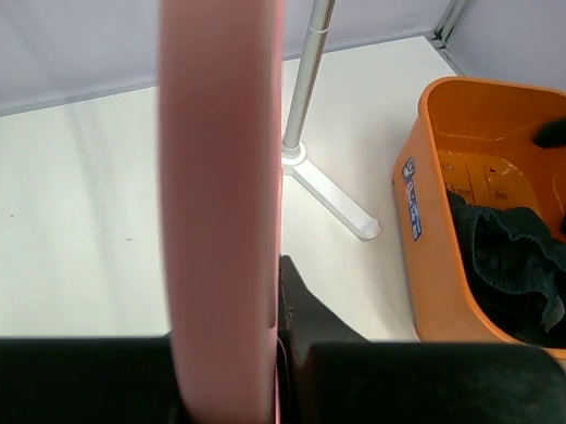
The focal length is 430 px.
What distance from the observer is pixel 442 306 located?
477 mm

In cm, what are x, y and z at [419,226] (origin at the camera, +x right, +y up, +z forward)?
(17.7, -1.8, 55.3)

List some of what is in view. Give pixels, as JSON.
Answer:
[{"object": "pink hanger", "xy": [219, 166]}]

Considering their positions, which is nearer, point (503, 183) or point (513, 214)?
point (513, 214)

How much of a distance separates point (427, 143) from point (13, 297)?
21.70 inches

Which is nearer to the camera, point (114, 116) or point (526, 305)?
point (526, 305)

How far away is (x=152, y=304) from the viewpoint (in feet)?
1.764

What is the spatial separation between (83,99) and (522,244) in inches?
26.45

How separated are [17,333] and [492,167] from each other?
74.2 cm

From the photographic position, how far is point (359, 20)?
32.93 inches

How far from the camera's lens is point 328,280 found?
59.1cm

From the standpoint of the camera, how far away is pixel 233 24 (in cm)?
4.6

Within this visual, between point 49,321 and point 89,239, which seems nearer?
point 49,321

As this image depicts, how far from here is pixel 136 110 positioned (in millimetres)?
694

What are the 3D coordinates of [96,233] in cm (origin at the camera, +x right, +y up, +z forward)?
(-25.6, -3.0, 57.3)

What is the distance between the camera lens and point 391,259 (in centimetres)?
62.3

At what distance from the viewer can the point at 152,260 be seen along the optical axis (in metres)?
0.568

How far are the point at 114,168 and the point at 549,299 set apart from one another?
586 mm
